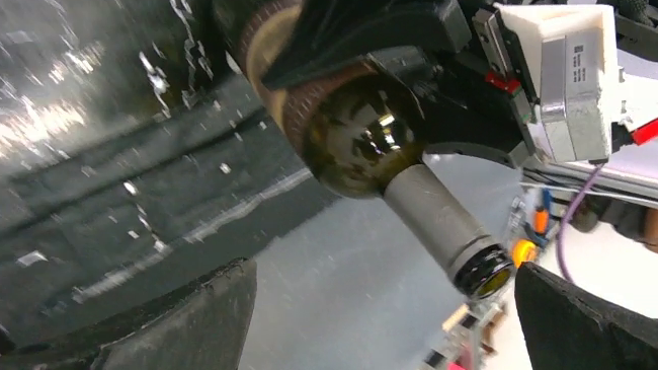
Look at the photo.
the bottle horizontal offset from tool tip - Left 1.9cm
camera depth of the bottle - 21.6cm
